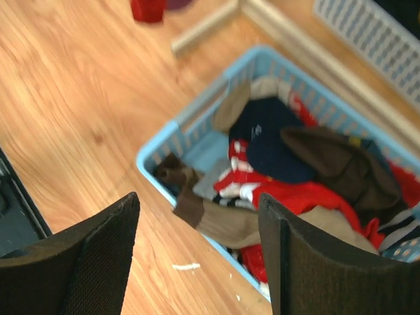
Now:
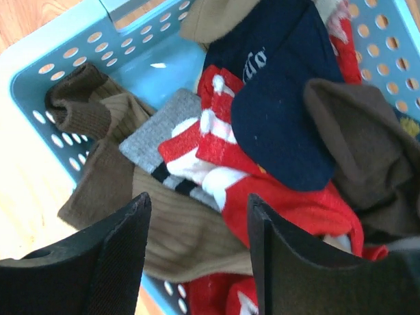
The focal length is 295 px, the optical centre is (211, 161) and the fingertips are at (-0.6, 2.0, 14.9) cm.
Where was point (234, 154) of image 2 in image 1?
[253, 175]
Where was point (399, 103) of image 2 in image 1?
[345, 130]
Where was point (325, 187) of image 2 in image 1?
[309, 180]
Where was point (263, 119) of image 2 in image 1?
[263, 153]
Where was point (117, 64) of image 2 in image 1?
[184, 154]
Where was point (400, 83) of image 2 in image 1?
[339, 120]
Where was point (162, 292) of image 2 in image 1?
[230, 254]
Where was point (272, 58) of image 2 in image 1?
[264, 127]
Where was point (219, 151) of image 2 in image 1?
[244, 176]
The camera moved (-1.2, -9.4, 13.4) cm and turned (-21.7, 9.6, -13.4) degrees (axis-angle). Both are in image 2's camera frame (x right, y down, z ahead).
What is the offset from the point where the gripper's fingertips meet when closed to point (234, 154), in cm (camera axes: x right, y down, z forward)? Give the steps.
Same point in image 1: (253, 175)
Lens distortion: small
Corrected for the turn = (253, 175) rotated by (21.7, -9.6, 13.4) degrees = (213, 65)
Parallax in y = 65 − 154 = -89 px
Pixels from centre = 65 − 161 = -96 px
Depth = (focal length × move down − pixels from centre × move ahead) ÷ parallax = (295 × (-9.4) − (-96) × 13.4) ÷ (-89) = (-2773 − (-1286.4)) ÷ (-89) = -1486.6 ÷ (-89) = 16.7 cm
Right of the camera = (x − centre x) × depth ÷ focal length = (234 − 211) × 16.7 ÷ 295 = 1.3 cm
Down from the camera = (y − centre y) × depth ÷ focal length = (154 − 161) × 16.7 ÷ 295 = -0.4 cm
From the fingertips = (right, down, depth) − fingertips = (1.3, -0.4, 16.7) − (-0.6, 2.0, 14.9) = (1.9, -2.4, 1.8) cm
Between the fingers? no
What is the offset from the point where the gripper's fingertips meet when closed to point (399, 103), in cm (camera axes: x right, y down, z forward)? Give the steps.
Same point in image 1: (345, 130)
Lens distortion: small
Corrected for the turn = (345, 130) rotated by (21.7, -9.6, 13.4) degrees = (316, 43)
Parallax in x = 316 − 399 = -83 px
Pixels from centre = 316 − 211 = 105 px
Depth = (focal length × move right − pixels from centre × move ahead) ÷ parallax = (295 × (-1.2) − 105 × 13.4) ÷ (-83) = (-354 − 1407) ÷ (-83) = -1761 ÷ (-83) = 21.2 cm
Right of the camera ≈ 13.7 cm
Down from the camera ≈ -4.2 cm
From the fingertips = (right, down, depth) − fingertips = (13.7, -4.2, 21.2) − (-0.6, 2.0, 14.9) = (14.3, -6.2, 6.3) cm
Between the fingers? no
